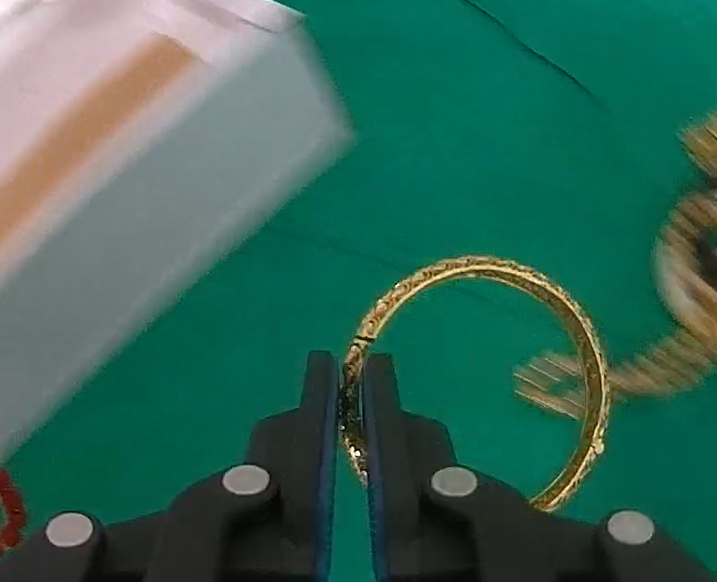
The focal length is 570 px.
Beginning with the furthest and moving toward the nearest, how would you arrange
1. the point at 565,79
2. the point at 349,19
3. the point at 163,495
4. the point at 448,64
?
the point at 349,19 > the point at 448,64 > the point at 565,79 > the point at 163,495

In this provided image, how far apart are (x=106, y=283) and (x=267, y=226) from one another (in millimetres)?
102

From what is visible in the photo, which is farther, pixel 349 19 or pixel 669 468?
pixel 349 19

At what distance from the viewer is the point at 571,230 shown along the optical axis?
26.5 cm

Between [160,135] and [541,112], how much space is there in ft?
0.693

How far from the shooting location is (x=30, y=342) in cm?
28.7

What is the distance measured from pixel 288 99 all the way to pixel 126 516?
0.244 meters

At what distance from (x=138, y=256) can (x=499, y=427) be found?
20.9cm

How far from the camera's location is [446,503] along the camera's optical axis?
80 mm

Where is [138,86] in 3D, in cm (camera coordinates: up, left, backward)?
(18.6, 20.6, -47.9)

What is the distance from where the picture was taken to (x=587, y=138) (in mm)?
286

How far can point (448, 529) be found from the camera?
0.079 meters

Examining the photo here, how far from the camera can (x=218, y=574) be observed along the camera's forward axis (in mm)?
66

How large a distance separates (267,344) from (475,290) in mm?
111

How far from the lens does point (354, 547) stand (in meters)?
0.229

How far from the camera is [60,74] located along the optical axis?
0.473 metres

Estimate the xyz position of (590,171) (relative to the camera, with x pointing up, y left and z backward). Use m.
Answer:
(0.060, -0.122, -0.276)

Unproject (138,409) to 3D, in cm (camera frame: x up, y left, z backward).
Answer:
(-7.0, 12.3, -30.3)

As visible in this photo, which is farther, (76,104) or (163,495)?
(76,104)

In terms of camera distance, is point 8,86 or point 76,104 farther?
point 76,104

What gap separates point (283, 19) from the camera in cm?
27.3

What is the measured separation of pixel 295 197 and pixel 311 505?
0.275 meters

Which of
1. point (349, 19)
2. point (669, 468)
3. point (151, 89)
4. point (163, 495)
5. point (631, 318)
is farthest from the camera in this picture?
point (151, 89)
